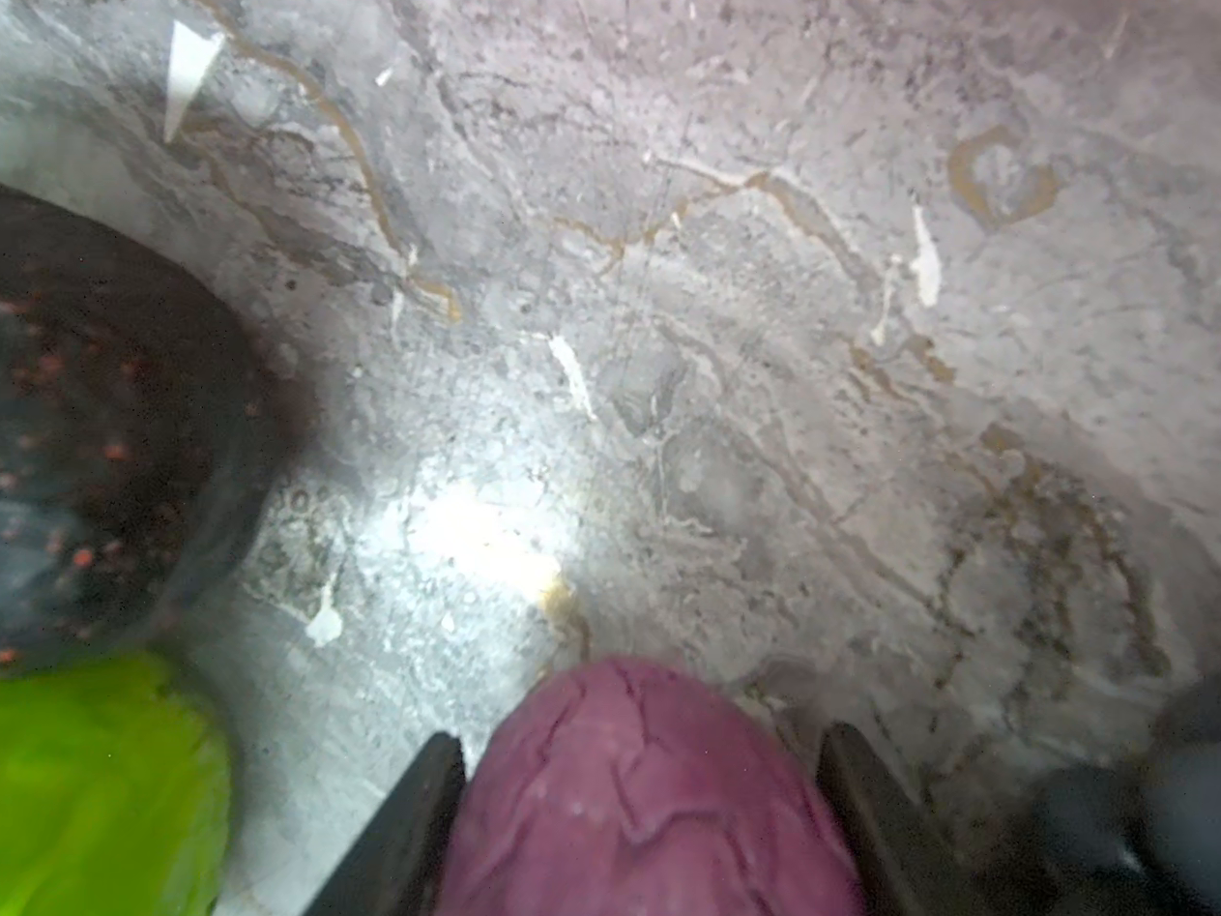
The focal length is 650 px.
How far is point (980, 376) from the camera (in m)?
0.094
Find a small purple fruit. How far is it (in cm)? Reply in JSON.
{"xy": [647, 860], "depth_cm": 6.7}
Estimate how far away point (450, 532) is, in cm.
11.4
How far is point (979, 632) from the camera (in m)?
0.098
